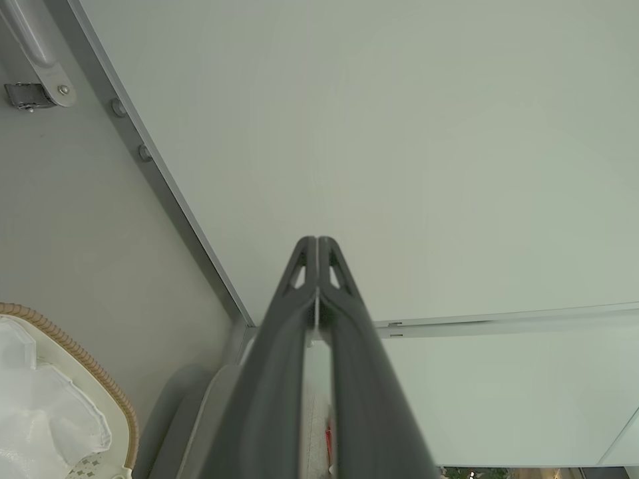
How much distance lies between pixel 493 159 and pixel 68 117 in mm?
740

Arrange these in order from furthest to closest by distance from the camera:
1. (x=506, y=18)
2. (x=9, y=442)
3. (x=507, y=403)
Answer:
(x=507, y=403) → (x=506, y=18) → (x=9, y=442)

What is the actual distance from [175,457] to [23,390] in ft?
1.085

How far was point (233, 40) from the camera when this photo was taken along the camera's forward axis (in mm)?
489

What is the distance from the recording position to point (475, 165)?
22.70 inches

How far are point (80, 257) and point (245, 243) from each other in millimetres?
323

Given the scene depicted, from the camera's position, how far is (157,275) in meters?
0.690

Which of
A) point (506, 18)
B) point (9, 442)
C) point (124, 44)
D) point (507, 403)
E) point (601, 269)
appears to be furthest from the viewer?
point (507, 403)

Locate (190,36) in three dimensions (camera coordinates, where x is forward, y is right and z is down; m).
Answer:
(0.490, -0.206, -0.325)

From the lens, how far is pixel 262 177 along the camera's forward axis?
636 millimetres

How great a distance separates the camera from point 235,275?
32.02 inches

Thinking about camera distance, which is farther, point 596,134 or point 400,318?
point 400,318

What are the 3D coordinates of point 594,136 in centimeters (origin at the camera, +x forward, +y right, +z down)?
(51.9, 44.6, -16.8)

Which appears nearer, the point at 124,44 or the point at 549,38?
the point at 549,38

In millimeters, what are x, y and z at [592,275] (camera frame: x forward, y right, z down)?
(706, 593, 77)

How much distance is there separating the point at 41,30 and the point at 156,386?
0.641 m

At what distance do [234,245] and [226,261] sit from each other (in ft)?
0.200

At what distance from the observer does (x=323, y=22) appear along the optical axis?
0.465 m

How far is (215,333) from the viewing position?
0.881 m

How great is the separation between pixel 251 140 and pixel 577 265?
0.722 m

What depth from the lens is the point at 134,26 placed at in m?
0.486

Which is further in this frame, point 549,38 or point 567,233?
point 567,233

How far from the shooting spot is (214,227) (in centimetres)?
72.5
